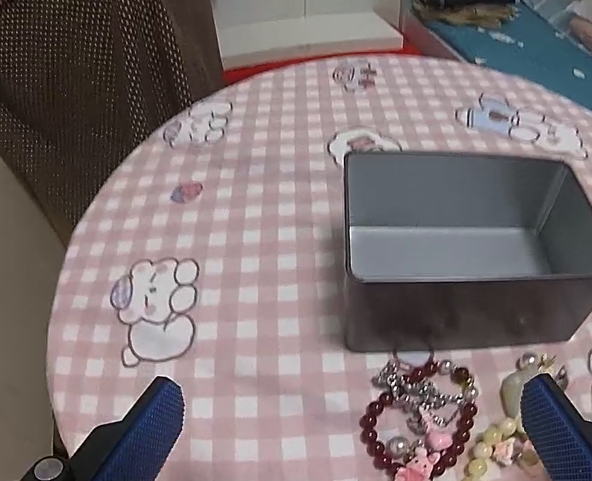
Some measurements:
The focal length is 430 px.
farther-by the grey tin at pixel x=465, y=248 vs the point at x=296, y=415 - 61 millimetres
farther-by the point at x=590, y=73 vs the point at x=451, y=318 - 871 millimetres
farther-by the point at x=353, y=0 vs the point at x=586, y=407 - 1266 millimetres
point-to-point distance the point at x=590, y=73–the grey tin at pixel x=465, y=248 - 1284 millimetres
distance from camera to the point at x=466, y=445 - 189 millimetres
